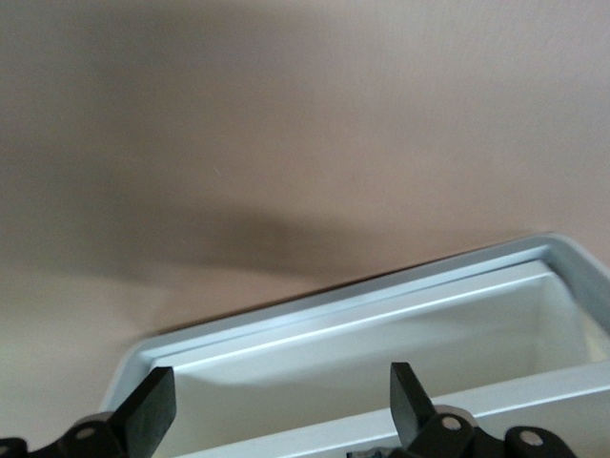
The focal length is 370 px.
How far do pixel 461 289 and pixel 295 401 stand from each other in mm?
131

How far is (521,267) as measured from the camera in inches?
8.00

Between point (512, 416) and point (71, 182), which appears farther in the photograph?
point (71, 182)

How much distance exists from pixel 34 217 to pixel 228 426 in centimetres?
18.1

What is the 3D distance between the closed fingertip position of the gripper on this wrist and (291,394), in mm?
91

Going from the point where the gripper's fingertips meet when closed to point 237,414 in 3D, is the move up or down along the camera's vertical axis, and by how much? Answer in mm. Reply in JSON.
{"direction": "down", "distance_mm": 62}

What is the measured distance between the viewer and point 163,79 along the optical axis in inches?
6.27

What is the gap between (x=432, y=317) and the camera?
0.216 m

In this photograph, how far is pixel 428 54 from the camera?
15.8 cm

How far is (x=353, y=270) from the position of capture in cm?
22.7

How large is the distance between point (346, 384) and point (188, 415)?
108 mm

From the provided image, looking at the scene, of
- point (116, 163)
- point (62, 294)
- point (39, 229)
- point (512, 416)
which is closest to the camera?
point (512, 416)

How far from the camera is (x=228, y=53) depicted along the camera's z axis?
155 millimetres

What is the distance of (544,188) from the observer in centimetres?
19.8

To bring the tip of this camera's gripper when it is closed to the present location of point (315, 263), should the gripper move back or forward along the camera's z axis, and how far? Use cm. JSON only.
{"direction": "forward", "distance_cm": 5.9}

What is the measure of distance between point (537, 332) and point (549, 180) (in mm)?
95

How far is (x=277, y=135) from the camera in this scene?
0.577 feet

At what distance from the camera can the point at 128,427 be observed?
11.4cm

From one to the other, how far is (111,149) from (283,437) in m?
0.158

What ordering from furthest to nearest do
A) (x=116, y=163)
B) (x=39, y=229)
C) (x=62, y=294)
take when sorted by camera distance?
(x=62, y=294), (x=39, y=229), (x=116, y=163)

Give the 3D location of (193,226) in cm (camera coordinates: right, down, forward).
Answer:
(-6.3, -0.4, 20.4)

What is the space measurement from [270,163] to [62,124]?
0.097m

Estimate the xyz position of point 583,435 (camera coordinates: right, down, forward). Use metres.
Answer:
(0.128, 0.094, 0.171)

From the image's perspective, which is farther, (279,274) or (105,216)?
(279,274)

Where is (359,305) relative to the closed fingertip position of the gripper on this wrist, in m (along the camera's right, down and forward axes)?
(0.041, -0.020, 0.052)

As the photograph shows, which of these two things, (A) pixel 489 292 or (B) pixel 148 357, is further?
(B) pixel 148 357

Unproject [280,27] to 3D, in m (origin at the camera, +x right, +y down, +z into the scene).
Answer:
(-0.011, -0.084, 0.150)
